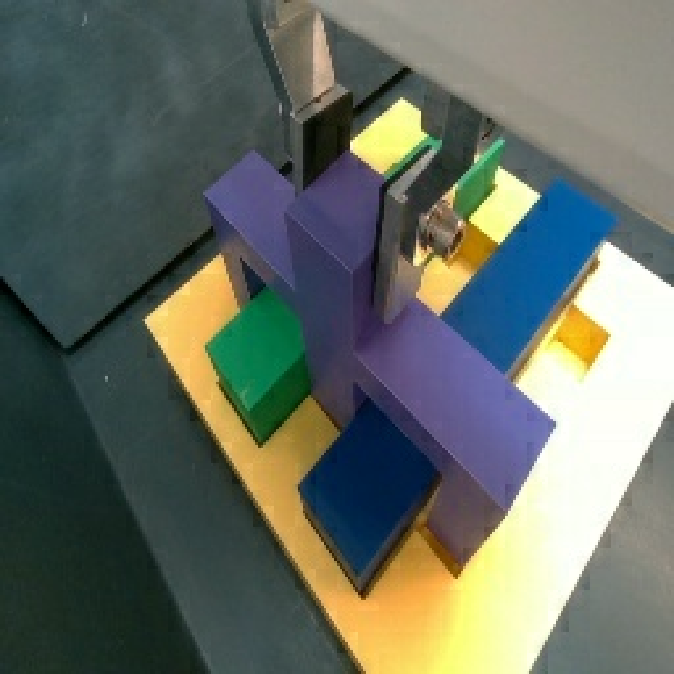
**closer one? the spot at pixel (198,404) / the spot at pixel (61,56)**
the spot at pixel (198,404)

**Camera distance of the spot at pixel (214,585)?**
229 millimeters

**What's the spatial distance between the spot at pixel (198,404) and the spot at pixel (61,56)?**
222 millimeters

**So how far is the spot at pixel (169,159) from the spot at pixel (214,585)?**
239 millimeters

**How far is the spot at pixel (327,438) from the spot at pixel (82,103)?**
257 millimeters

